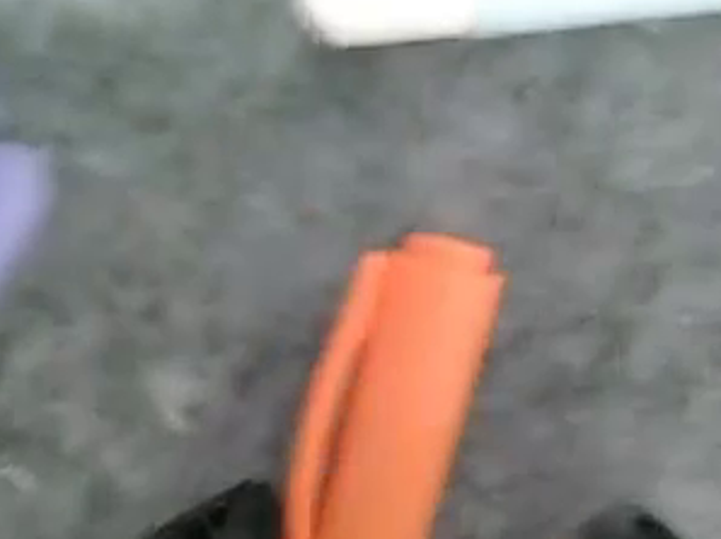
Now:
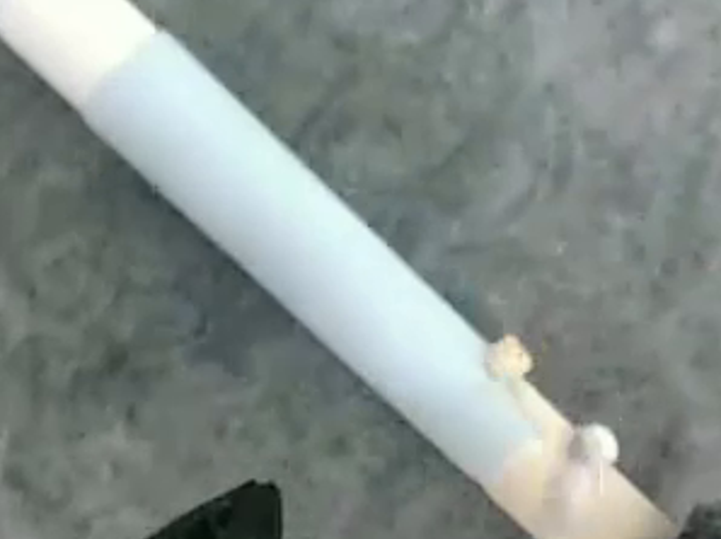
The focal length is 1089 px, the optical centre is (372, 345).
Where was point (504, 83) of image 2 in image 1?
out of view
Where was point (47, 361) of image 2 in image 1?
out of view
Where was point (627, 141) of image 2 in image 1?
out of view
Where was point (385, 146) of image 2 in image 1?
[719, 282]
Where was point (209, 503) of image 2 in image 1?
on the gripper
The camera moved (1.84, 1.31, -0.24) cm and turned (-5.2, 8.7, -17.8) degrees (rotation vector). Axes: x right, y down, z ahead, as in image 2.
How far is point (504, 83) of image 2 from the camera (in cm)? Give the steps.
Same point in image 1: out of view, so can't triangulate
Depth by eye ≈ 11.4 cm
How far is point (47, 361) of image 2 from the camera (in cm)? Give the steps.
Same point in image 1: out of view, so can't triangulate
Depth by eye ≈ 12.1 cm
